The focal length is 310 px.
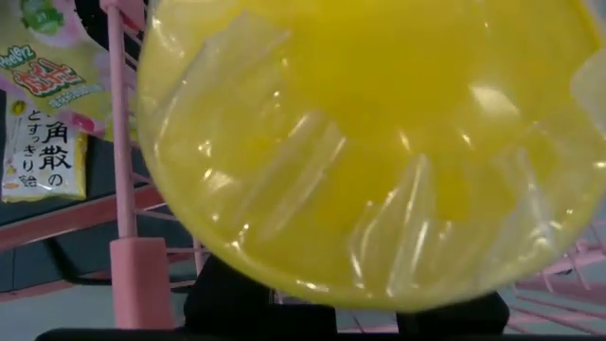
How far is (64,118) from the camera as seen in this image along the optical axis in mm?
361

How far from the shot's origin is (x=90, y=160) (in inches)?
17.08

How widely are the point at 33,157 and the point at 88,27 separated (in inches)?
10.80

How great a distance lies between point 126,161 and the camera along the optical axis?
6.63 inches

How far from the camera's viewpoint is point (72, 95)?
0.33 metres

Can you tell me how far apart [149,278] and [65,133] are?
1.259ft

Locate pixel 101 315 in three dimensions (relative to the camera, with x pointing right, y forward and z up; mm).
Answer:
(-588, 912, -427)

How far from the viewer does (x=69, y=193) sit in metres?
0.42

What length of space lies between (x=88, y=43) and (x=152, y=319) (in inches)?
9.49

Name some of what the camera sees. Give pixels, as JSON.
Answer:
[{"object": "lid", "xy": [380, 142]}]

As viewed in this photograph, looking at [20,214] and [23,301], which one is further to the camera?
[23,301]

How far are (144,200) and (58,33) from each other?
22.7cm

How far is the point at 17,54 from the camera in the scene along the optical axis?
287 millimetres

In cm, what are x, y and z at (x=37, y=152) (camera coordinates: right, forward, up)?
(-36.3, 42.6, 2.5)

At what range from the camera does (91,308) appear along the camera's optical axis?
0.92 meters

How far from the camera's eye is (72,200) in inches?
16.84

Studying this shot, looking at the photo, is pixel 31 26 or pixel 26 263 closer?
pixel 31 26

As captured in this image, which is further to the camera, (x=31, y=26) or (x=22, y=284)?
(x=22, y=284)
